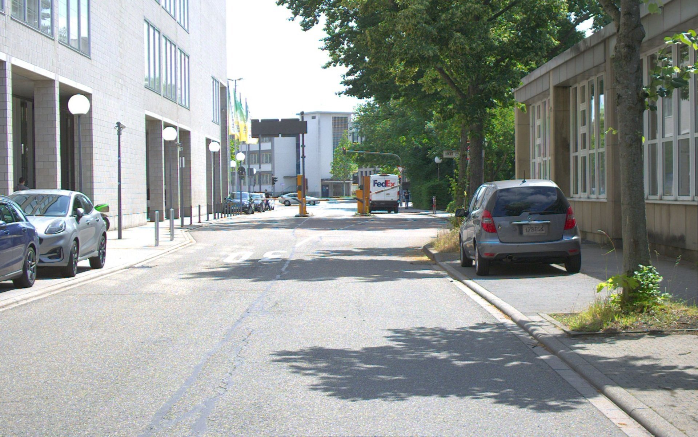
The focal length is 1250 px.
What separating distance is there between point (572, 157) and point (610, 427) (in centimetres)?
2775

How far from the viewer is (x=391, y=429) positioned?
7.97 m

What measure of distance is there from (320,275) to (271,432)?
14119 millimetres

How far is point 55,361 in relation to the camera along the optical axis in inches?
444

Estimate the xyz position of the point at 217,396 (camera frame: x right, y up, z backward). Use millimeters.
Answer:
(-948, -1326, -9145)

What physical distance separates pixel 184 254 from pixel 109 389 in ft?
67.4

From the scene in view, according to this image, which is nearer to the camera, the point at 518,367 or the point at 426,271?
the point at 518,367

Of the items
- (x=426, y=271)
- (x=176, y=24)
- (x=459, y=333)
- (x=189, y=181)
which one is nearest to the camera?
(x=459, y=333)

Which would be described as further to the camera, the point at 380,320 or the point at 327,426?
the point at 380,320

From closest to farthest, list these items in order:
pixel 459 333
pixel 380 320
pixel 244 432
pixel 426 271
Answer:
pixel 244 432 → pixel 459 333 → pixel 380 320 → pixel 426 271

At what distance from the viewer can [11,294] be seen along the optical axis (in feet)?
60.1

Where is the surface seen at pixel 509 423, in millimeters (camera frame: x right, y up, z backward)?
(1086, -1382, -8295)

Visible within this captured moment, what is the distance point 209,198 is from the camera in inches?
2857

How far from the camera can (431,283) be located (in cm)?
2022

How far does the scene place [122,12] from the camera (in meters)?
46.3

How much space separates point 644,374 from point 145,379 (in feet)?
13.1

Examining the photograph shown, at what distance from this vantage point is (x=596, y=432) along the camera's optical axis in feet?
26.1

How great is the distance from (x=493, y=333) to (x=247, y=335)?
2.58 metres

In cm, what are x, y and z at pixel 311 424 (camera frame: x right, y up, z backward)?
(-23, -135, -810)

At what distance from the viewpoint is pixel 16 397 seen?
9271 mm

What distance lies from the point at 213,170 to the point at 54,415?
66381mm

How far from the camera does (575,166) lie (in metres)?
35.2
